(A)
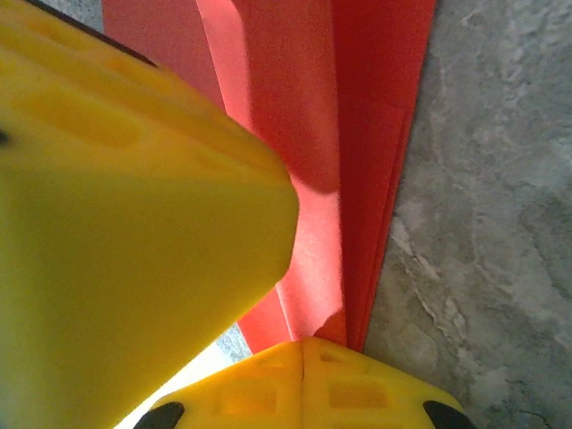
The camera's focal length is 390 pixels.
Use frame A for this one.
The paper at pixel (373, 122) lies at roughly 68 mm from the camera.
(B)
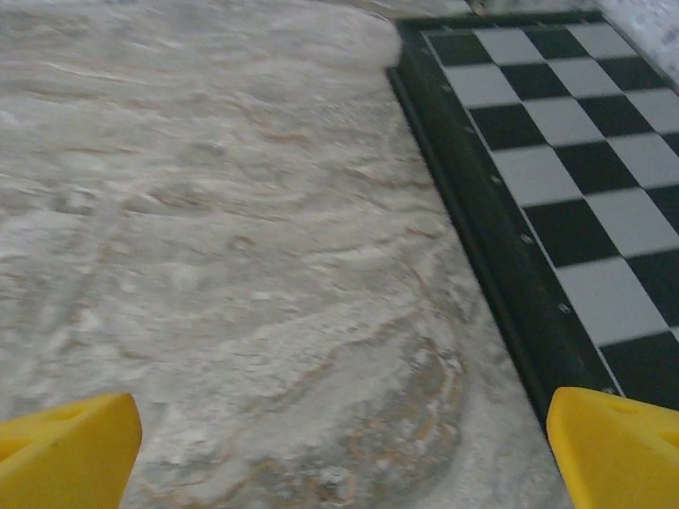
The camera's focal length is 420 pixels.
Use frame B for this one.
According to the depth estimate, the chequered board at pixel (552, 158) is 244 mm from the camera.
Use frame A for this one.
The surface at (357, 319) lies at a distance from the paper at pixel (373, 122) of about 40 mm.
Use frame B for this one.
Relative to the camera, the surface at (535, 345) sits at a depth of 205 mm.
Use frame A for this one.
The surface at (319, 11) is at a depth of 64 mm.
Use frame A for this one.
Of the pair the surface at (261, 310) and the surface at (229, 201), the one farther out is the surface at (261, 310).
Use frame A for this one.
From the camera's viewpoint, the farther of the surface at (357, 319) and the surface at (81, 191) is the surface at (357, 319).
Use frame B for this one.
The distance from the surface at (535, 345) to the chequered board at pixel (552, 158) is 113 mm.
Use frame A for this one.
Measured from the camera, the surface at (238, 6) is 72 mm away.
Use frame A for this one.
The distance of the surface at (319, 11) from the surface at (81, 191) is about 51 mm.
